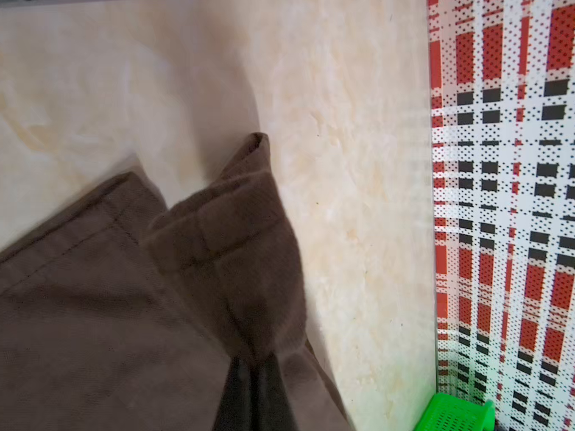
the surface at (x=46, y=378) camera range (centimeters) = 14.8
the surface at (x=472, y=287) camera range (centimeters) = 63.7
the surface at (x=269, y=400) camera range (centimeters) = 7.3
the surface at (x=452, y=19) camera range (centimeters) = 45.7
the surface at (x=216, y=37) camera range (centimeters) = 19.8
